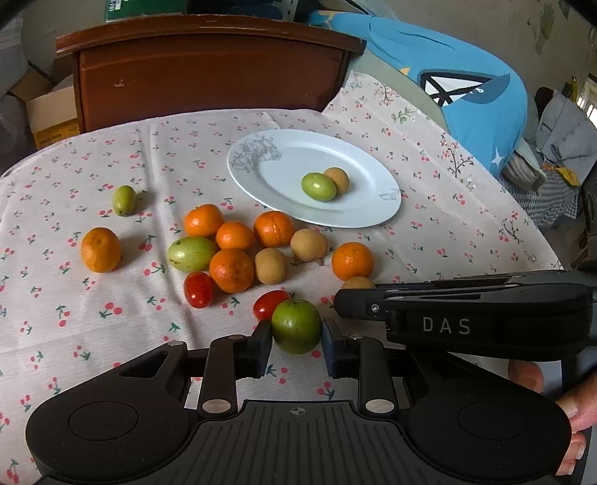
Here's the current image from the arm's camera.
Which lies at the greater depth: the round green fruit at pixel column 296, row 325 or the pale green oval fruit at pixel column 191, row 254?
The pale green oval fruit, I'd say.
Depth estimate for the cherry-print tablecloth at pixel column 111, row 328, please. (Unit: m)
0.154 m from the camera.
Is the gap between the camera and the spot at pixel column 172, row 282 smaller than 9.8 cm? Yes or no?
No.
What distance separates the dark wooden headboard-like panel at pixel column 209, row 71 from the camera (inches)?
Maybe 13.3 in.
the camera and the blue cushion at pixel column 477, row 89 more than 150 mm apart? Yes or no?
Yes.
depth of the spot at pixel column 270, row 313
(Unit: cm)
Around 17.7 cm.
